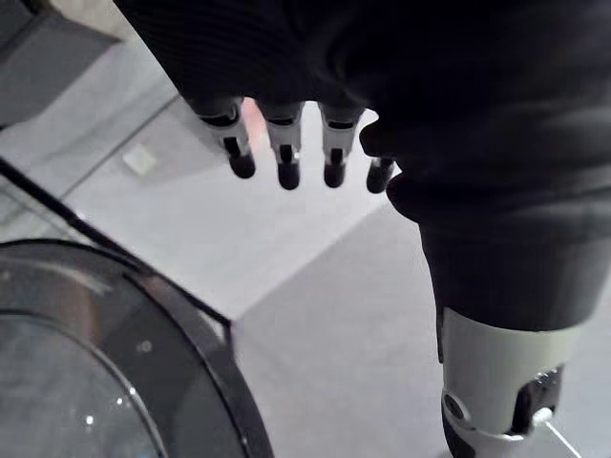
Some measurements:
viewer distance to the surface at (67, 361)	0.18 m
true distance the surface at (67, 361) to the washing machine door @ (196, 334)	0.08 m
which nearer the surface at (310, 432) vs the washing machine door @ (196, 334)	the washing machine door @ (196, 334)
measured depth of the surface at (154, 137)	1.02 m
the surface at (404, 257) camera range	1.12 m
the surface at (138, 389) depth estimate	0.17 m
the surface at (491, 134) vs the surface at (449, 250) closest	the surface at (491, 134)
distance the surface at (154, 137) to the surface at (404, 257)	1.01 m
